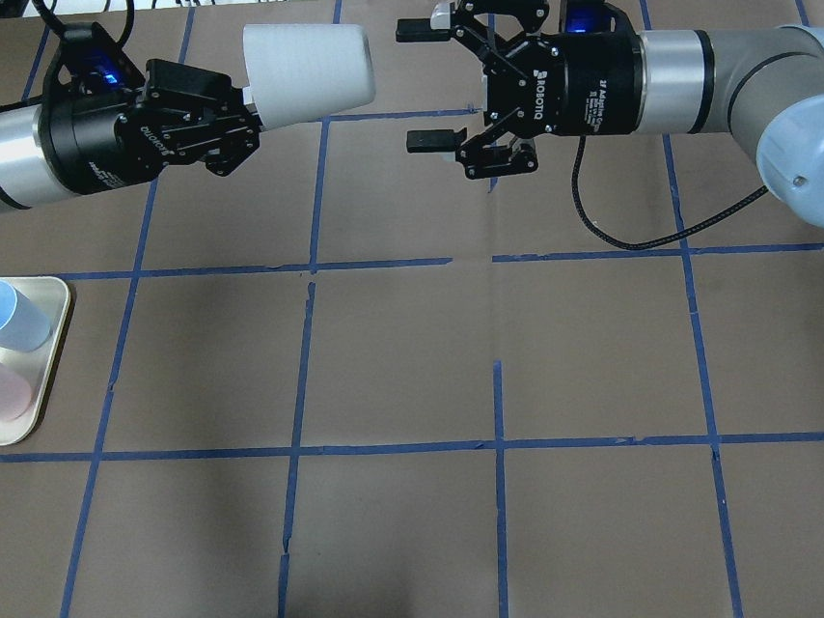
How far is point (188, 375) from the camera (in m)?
0.837
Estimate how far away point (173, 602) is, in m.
0.735
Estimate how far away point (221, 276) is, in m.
0.897
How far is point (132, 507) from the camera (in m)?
0.777
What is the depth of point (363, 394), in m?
0.820
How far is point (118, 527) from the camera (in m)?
0.769
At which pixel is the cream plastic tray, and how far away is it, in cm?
(52, 294), 89.6 cm
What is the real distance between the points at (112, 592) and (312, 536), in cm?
22.5
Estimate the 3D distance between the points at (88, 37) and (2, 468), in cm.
56.7
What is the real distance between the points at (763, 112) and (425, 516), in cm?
55.5
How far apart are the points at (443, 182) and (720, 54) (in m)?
0.518
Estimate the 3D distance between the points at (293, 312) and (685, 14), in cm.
73.2
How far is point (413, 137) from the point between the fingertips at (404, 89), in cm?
4.3
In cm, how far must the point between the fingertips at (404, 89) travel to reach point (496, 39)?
7.7
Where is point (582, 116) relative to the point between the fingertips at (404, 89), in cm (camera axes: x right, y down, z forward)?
13.0, 2.5, -2.0
